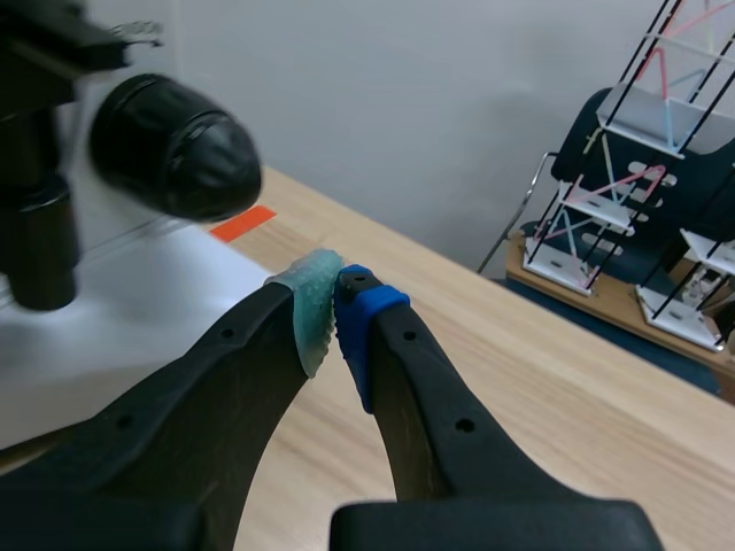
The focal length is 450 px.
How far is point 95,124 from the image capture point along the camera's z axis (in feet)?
0.580

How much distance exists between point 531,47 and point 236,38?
715 millimetres

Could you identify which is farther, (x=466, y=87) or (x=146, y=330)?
(x=466, y=87)

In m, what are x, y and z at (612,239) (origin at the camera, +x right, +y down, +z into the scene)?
(0.566, -0.080, 1.063)

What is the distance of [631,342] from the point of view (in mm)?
950

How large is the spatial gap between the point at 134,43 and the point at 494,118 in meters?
1.105

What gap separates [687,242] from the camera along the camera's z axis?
0.998 meters

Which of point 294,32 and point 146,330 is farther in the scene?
point 294,32

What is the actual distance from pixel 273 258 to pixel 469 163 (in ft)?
3.224

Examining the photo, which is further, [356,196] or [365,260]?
[356,196]

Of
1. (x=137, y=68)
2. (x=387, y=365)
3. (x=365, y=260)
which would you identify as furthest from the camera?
(x=365, y=260)

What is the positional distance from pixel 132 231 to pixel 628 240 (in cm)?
113.3

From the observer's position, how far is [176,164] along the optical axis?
6.69 inches

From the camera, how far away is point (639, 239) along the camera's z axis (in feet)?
3.526

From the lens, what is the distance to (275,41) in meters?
1.089

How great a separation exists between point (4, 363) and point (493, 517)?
0.198m

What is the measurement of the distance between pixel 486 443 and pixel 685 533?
28.8 cm

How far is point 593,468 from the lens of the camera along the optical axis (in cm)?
27.7

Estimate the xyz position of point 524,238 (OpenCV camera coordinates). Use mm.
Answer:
(367, -86, 1103)

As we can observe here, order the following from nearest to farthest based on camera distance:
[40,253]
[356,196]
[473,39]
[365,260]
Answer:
1. [40,253]
2. [365,260]
3. [473,39]
4. [356,196]

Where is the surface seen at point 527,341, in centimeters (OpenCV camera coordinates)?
(12.1, 5.4, 35.5)

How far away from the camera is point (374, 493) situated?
0.230 meters

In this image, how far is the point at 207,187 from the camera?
6.85 inches
